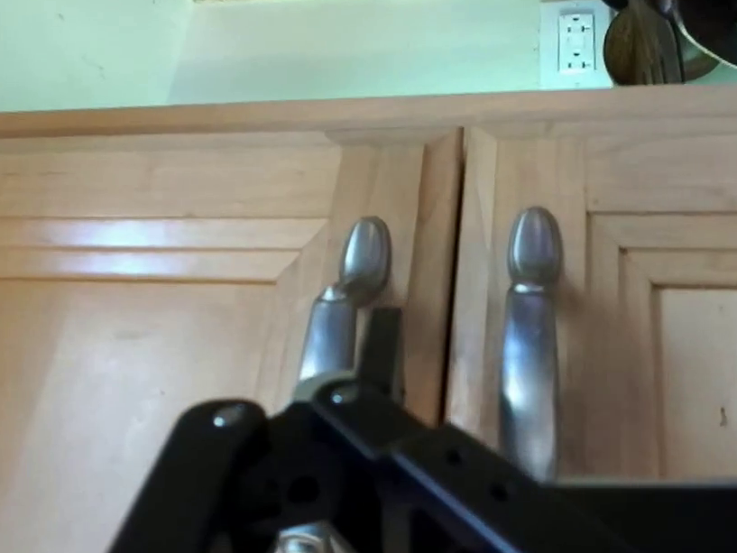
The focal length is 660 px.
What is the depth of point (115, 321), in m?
0.224
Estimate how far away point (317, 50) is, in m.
0.689
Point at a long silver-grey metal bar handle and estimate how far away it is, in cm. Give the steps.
Position in the image: (529, 372)
Opposite edges: (502, 342), (556, 344)
Size in pixels = sqrt((556 - 502)**2 + (344 - 342)**2) = 54 px
Actual size ~ 1.4 cm
Distance = focal length * actual size / size in pixels = 660 * 1.4 / 54 = 17.1 cm
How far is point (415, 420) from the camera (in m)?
0.106
